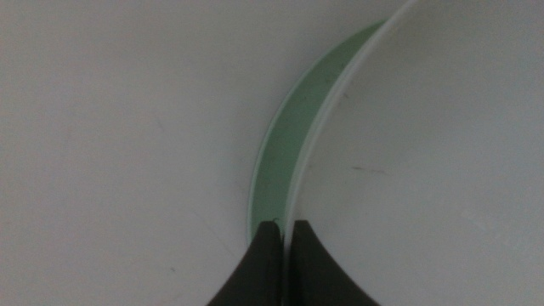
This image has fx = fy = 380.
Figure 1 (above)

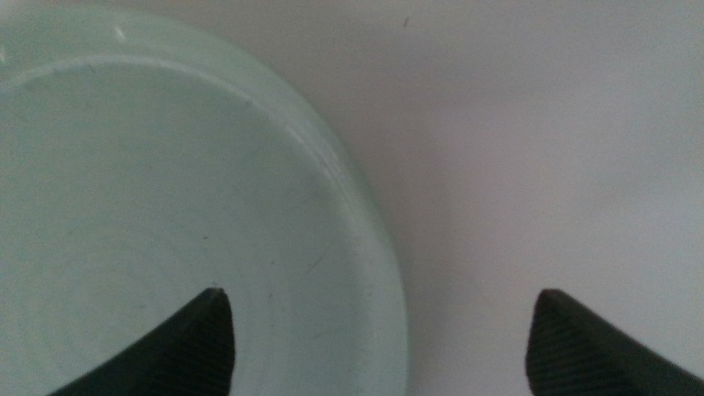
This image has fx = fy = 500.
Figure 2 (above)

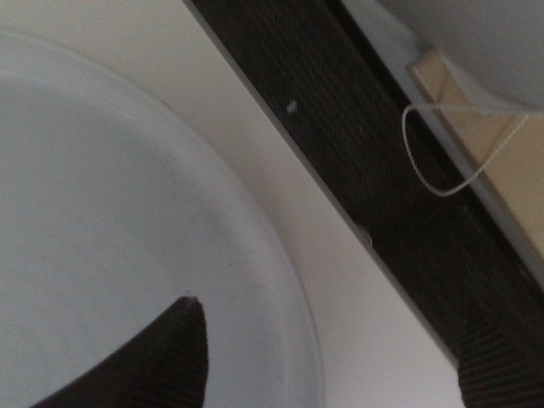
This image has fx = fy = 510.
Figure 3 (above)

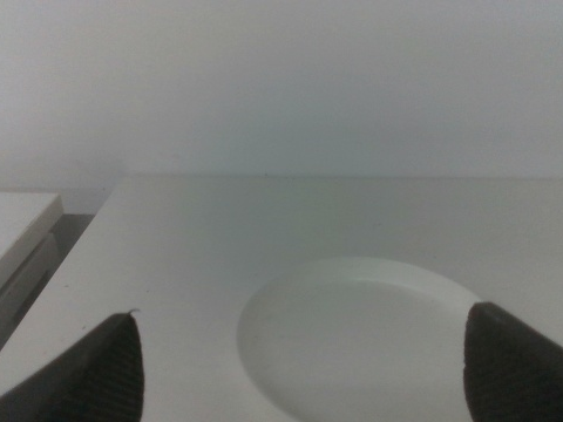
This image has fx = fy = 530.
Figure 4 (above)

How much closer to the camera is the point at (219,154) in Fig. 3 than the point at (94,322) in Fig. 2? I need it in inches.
1.3

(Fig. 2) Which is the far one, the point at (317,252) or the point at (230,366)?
point at (317,252)

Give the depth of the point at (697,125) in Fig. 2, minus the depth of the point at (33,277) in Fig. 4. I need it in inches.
-15.4

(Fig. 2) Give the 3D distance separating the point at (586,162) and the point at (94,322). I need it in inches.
6.9

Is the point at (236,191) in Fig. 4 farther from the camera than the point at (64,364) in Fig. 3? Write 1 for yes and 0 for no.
1

